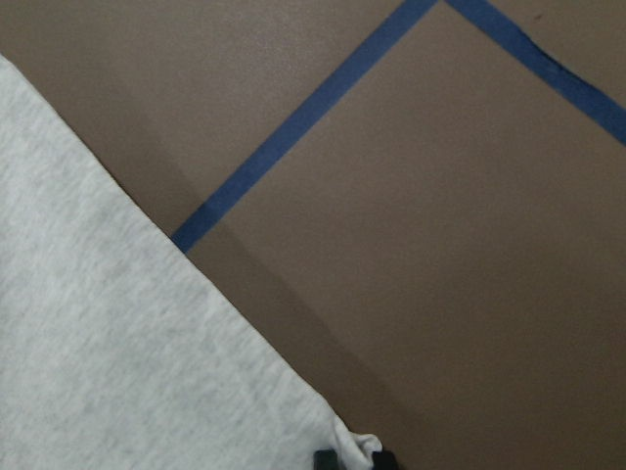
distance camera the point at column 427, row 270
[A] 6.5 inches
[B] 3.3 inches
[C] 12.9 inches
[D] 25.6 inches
[A]
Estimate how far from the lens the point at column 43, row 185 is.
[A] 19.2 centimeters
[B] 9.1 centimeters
[A]
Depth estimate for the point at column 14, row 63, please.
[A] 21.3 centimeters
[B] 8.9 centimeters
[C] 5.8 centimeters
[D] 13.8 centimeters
[A]
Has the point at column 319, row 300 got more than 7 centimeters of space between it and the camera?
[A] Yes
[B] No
[A]
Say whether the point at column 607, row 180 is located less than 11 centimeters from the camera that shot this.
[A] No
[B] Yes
[A]
